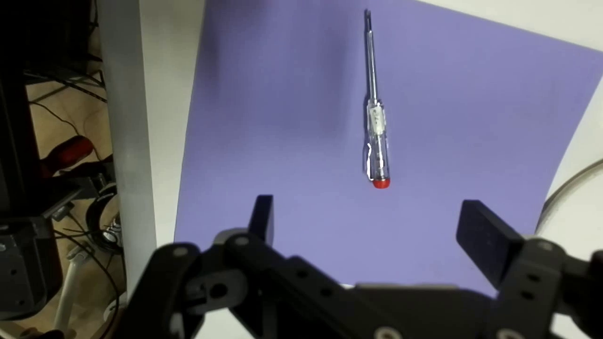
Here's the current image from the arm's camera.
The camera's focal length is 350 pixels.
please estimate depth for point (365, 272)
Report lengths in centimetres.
34.1
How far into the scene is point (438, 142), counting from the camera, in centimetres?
30.1
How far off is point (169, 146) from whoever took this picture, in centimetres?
28.9
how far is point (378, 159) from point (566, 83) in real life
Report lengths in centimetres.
16.9
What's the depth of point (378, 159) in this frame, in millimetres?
297
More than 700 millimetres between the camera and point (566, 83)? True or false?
False
